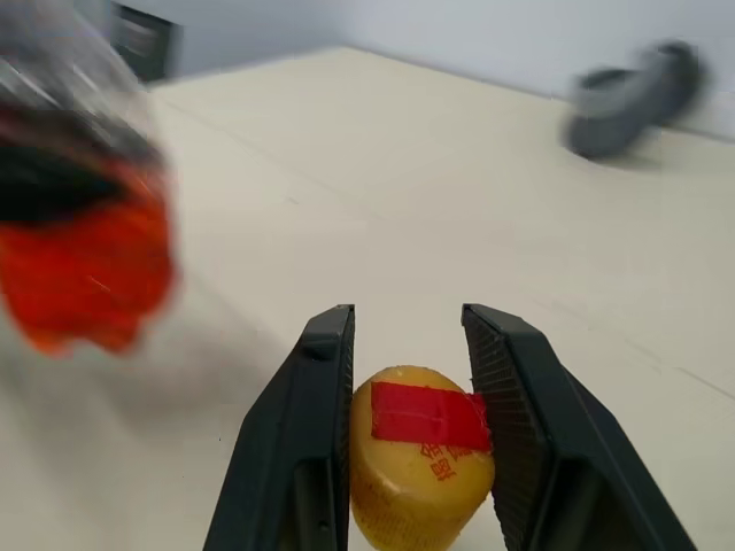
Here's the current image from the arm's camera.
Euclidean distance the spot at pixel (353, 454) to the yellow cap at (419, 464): 1.1cm
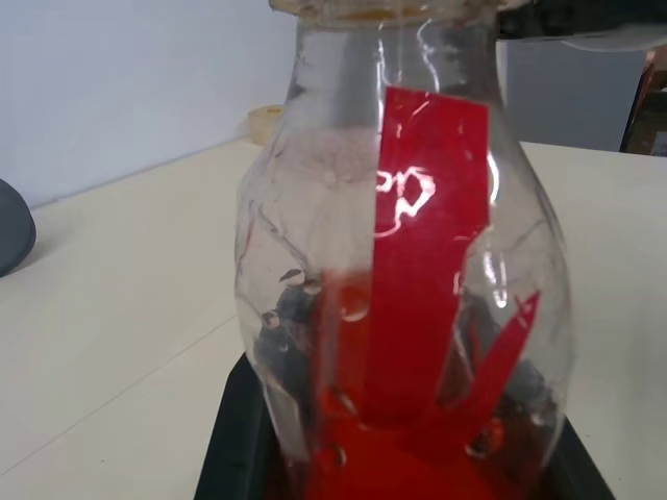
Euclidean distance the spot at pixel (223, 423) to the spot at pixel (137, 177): 65.4cm
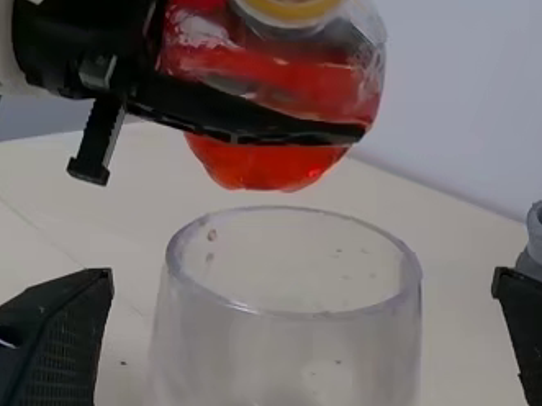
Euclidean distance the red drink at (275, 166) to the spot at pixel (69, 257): 34.0cm
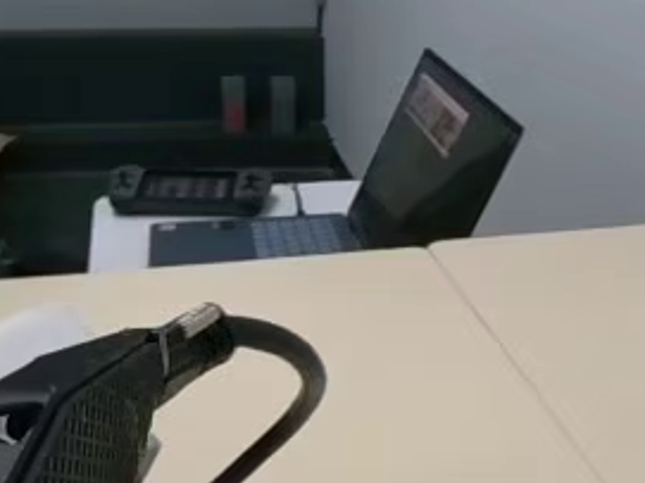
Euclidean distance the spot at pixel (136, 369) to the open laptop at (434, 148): 88.7cm
